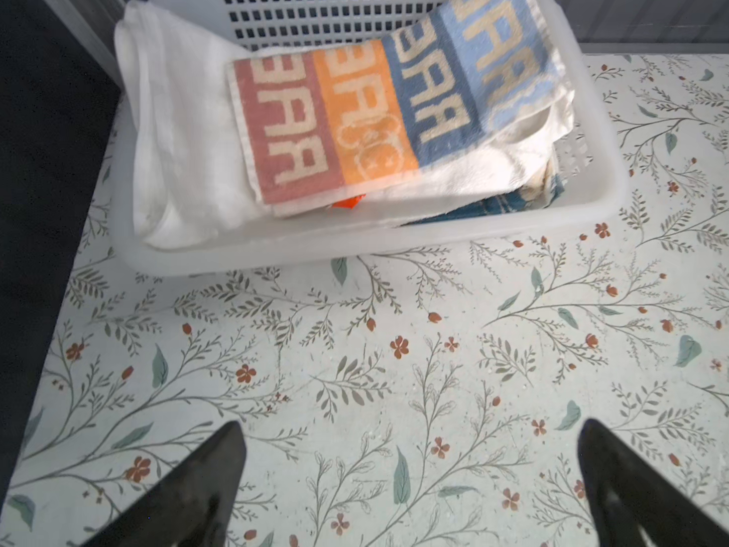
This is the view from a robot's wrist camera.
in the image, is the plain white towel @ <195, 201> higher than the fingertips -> yes
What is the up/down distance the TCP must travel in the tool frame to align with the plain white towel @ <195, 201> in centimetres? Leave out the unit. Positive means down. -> -1.5
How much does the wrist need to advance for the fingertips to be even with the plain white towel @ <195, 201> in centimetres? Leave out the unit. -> 14.9
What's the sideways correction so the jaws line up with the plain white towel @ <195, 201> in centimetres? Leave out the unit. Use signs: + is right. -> -13.7
